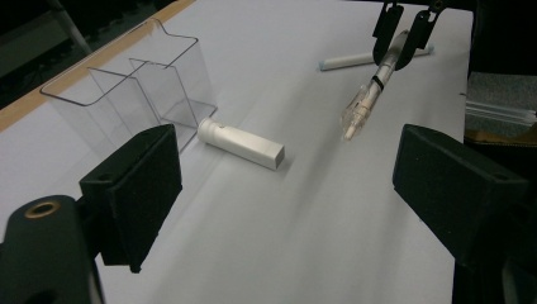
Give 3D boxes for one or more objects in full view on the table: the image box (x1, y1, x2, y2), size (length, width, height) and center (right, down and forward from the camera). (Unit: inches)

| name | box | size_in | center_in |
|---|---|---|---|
| white rectangular tube | [198, 118, 285, 170] | [3.6, 0.8, 0.9] | [-1.1, -0.2, 10.6] |

